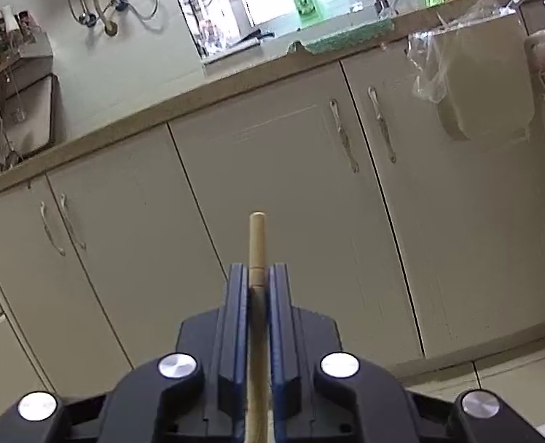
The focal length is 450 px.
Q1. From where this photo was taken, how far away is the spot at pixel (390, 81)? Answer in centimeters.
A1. 77.5 cm

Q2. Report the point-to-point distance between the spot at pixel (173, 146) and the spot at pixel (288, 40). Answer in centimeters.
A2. 62.8 cm

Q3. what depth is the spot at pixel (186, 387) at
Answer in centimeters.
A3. 7.8 cm

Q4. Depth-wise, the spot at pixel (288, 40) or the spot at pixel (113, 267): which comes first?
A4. the spot at pixel (113, 267)

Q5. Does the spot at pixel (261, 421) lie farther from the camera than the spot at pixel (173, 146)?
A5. no

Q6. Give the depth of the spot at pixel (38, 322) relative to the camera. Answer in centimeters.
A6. 118.5 cm

